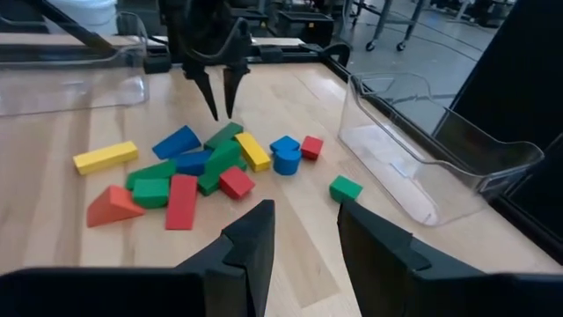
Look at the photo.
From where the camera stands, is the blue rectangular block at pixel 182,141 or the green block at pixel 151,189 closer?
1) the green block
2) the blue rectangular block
1
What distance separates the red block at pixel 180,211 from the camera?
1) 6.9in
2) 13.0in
2
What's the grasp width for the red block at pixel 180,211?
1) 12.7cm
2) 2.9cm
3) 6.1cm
2
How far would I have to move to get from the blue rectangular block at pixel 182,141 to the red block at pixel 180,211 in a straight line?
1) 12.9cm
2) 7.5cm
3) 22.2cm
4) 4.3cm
1
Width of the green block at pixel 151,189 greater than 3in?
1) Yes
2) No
2
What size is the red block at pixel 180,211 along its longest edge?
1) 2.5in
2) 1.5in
1
